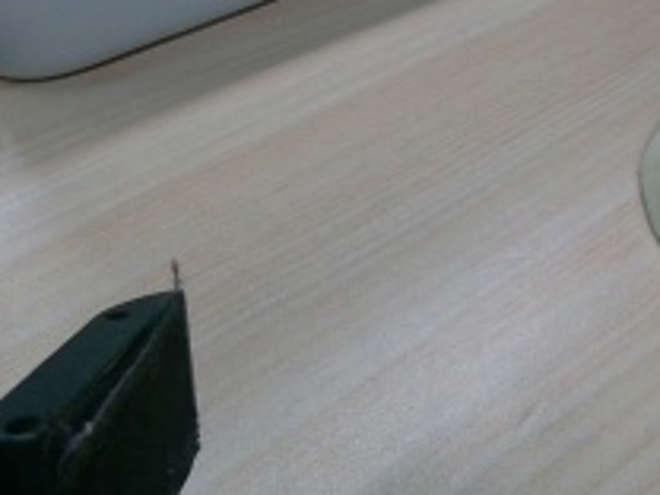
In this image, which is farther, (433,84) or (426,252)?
(433,84)

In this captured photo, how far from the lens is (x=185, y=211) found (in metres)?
0.187

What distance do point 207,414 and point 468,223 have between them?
3.21 inches

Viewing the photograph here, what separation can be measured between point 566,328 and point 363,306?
49mm

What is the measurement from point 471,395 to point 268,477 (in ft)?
0.155

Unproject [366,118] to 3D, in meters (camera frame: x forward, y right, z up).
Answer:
(0.207, 0.011, 0.038)

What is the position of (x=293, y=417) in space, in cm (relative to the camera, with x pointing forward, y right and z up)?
(14.9, -0.7, -3.7)

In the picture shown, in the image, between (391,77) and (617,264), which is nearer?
(617,264)

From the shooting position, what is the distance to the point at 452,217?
7.18 inches

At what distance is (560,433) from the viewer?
14.4 cm

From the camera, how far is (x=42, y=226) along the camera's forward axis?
7.27 inches

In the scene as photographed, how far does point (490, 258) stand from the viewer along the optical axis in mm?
173

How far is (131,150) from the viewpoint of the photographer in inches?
7.92

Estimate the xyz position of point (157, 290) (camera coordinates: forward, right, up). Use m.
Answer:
(0.171, -0.041, -0.011)

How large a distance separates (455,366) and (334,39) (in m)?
0.125

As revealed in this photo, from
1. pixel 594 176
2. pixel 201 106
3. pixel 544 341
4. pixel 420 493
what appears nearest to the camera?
pixel 420 493

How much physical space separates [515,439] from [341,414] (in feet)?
0.125

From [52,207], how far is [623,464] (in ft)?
0.504

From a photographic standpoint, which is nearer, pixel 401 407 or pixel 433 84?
pixel 401 407

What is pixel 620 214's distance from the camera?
181 millimetres

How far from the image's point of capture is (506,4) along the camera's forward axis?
0.791 ft

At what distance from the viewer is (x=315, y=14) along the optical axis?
23.9 centimetres

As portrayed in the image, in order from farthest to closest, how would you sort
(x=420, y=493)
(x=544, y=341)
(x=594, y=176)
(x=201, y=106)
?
(x=201, y=106) → (x=594, y=176) → (x=544, y=341) → (x=420, y=493)
